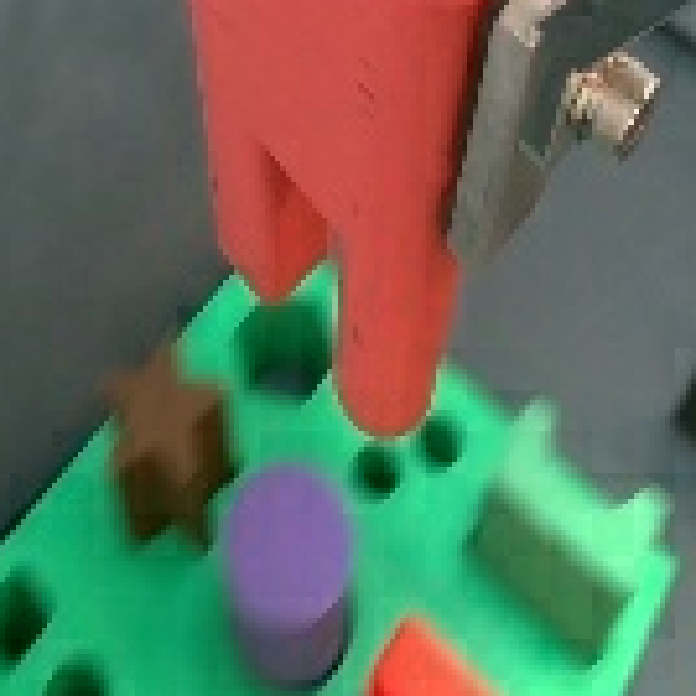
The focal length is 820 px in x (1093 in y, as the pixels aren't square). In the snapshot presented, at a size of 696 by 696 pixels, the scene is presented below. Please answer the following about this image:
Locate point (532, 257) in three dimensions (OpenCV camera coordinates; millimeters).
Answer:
(113, -43, 508)

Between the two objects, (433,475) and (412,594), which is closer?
(412,594)

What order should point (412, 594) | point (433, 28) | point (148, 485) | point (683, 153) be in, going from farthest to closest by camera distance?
point (683, 153)
point (412, 594)
point (148, 485)
point (433, 28)

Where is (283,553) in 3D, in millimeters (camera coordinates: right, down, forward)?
(-25, 56, 309)

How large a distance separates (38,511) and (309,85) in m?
0.28

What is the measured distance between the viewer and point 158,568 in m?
0.36

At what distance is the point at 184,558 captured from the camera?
14.11 inches

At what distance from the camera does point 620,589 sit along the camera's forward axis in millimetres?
312

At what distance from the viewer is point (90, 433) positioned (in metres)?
0.43

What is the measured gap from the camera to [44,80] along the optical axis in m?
0.40

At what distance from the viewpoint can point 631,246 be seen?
20.32 inches

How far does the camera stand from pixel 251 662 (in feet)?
1.08

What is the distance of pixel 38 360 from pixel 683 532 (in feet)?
1.10

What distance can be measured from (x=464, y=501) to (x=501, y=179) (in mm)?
265

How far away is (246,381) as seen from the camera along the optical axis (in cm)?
44.4

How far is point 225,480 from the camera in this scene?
37.2 centimetres

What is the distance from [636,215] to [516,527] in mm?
257

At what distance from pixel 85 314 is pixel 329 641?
0.624 feet

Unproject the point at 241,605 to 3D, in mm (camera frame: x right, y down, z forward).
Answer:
(-39, 69, 300)

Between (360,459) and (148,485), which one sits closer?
(148,485)

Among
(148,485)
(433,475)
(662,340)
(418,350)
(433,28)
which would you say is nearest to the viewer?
(433,28)

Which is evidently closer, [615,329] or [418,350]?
[418,350]
